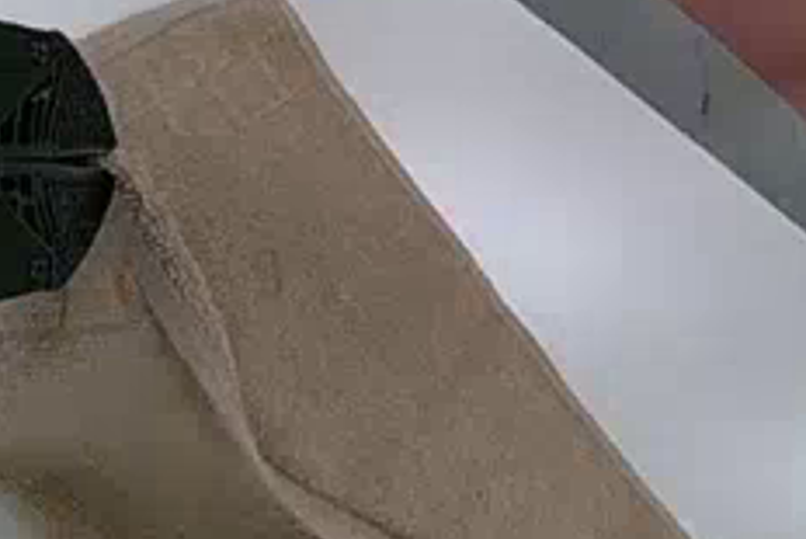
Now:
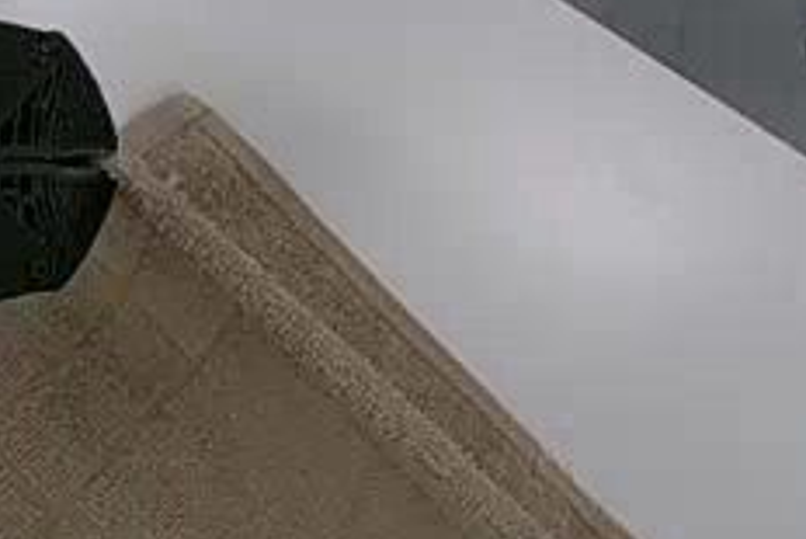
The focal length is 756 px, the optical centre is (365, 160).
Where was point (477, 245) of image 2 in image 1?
[490, 194]
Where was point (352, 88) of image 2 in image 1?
[406, 73]
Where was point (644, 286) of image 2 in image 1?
[601, 237]
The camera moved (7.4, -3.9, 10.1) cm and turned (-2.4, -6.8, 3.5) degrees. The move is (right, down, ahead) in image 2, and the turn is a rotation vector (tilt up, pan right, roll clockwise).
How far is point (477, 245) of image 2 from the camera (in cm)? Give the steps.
Same point in image 1: (490, 194)
Lens distortion: small
Corrected for the turn = (490, 194) rotated by (2.4, 6.8, -3.5) degrees = (585, 152)
Disparity in x = 585 − 477 = 108 px
Pixels from centre = 585 − 365 = 220 px
Depth = (focal length × move right − pixels from centre × move ahead) ÷ disparity = (756 × 7.4 − 220 × 10.1) ÷ 108 = (5594.4 − 2222) ÷ 108 = 3372.4 ÷ 108 = 31.2 cm
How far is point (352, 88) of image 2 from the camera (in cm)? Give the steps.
Same point in image 1: (406, 73)
Lens distortion: small
Corrected for the turn = (406, 73) rotated by (2.4, 6.8, -3.5) degrees = (491, 34)
Disparity in x = 491 − 352 = 139 px
Pixels from centre = 491 − 365 = 126 px
Depth = (focal length × move right − pixels from centre × move ahead) ÷ disparity = (756 × 7.4 − 126 × 10.1) ÷ 139 = (5594.4 − 1272.6) ÷ 139 = 4321.8 ÷ 139 = 31.1 cm
